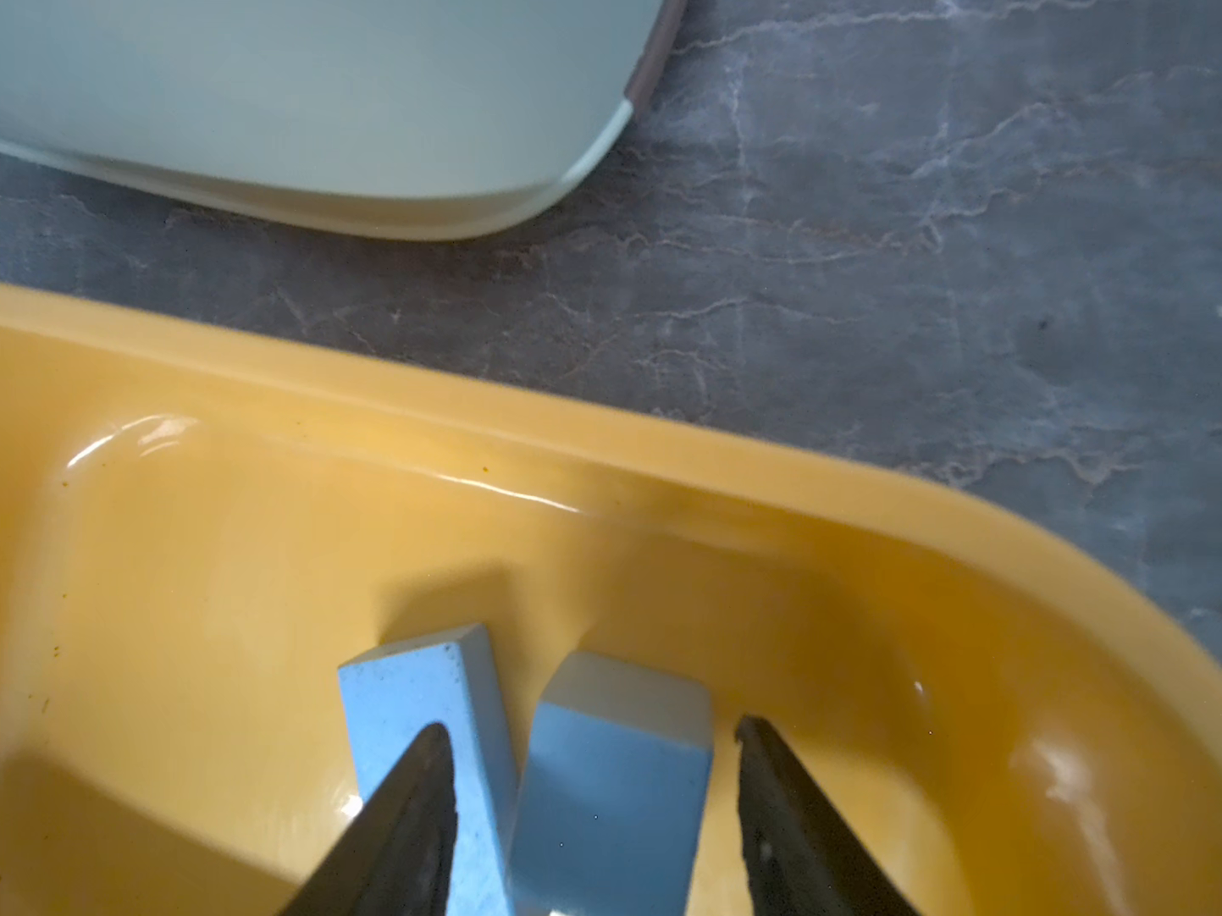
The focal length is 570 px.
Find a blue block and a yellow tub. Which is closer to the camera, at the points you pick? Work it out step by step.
Blue block: pixel (619, 756), depth ~ 9.1 cm
Yellow tub: pixel (122, 516), depth ~ 14.7 cm
Compare the depths: 9.1 < 14.7
Answer: blue block
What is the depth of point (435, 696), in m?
0.112
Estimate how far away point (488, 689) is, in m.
0.119
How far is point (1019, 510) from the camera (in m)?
0.111
